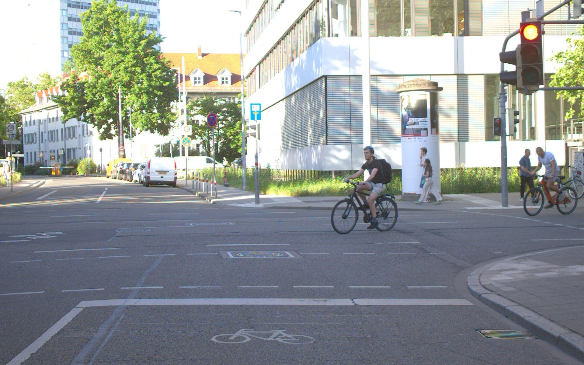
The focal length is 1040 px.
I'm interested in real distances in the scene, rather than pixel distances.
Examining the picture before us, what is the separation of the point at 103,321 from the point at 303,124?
49.2 metres

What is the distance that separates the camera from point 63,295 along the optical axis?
40.6 feet

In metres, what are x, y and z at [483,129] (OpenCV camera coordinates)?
(8.86, -2.25, 47.83)

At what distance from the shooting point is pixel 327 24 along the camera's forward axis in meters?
49.3

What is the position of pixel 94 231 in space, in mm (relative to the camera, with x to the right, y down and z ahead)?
(-4388, 1161, 23347)

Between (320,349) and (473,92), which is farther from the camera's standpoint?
(473,92)

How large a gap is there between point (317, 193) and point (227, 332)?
31.5 metres

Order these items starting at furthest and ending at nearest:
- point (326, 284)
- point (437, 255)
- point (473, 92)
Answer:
point (473, 92), point (437, 255), point (326, 284)

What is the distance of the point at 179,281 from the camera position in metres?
13.2

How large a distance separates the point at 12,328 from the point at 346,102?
3771cm

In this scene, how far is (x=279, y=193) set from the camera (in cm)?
4331

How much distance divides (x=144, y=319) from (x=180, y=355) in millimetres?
1763

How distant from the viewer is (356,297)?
39.4ft

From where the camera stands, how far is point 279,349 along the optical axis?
28.3ft

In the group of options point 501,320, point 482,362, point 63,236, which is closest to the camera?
point 482,362

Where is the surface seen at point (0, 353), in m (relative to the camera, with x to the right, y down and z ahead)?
(-2.42, 1.45, 8.73)

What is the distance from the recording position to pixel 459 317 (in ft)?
34.9

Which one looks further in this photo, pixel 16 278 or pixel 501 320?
pixel 16 278

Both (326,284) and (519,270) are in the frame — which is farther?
(519,270)

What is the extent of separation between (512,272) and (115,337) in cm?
678

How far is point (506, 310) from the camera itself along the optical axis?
11113 mm

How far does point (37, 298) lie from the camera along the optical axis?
12098mm

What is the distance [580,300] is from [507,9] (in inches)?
1516
